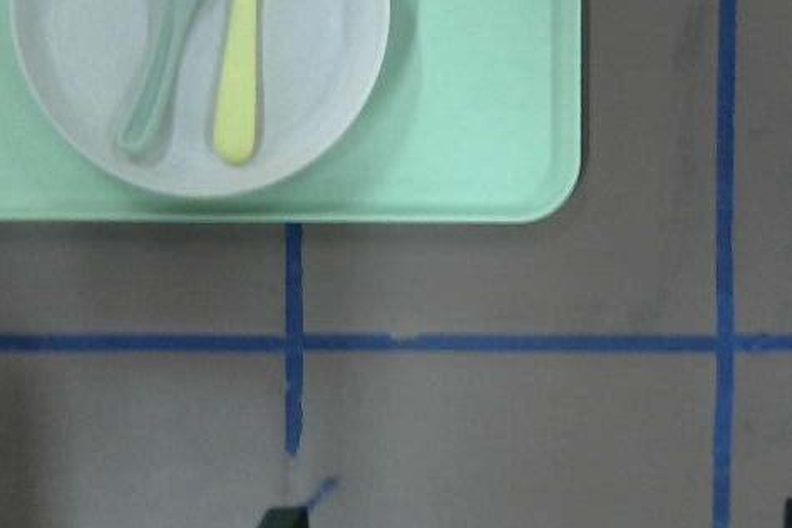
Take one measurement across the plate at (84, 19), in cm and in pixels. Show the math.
Real size ≈ 19.8 cm
Opposite edges: (12, 16), (389, 16)
Size in pixels = 389 − 12 = 377 px
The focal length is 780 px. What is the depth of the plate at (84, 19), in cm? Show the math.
Depth = focal length × real size / size in pixels = 780 × 19.8 / 377 = 41.0 cm
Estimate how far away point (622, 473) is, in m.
0.441
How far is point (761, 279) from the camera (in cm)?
43.8
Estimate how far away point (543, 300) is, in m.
0.437
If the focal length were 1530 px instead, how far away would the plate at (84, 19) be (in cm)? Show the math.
Depth = focal length × real size / size in pixels = 1530 × 19.8 / 377 = 80.4 cm
